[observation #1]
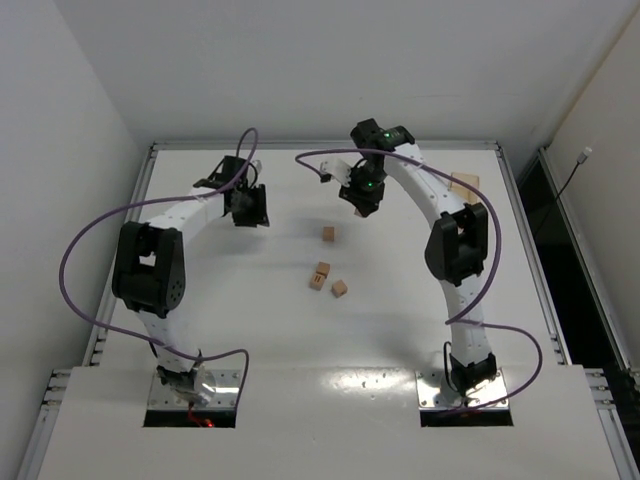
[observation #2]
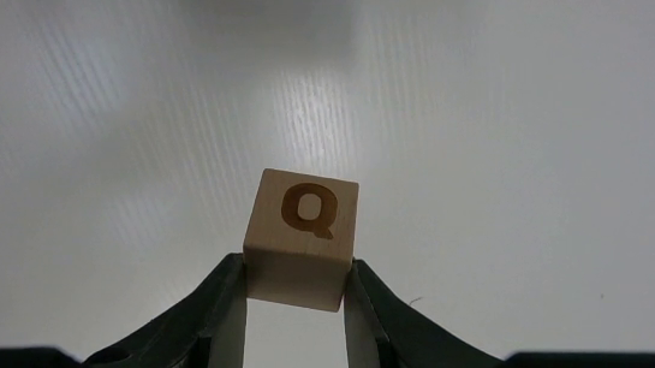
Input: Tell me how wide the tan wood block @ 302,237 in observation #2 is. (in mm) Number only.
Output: 30
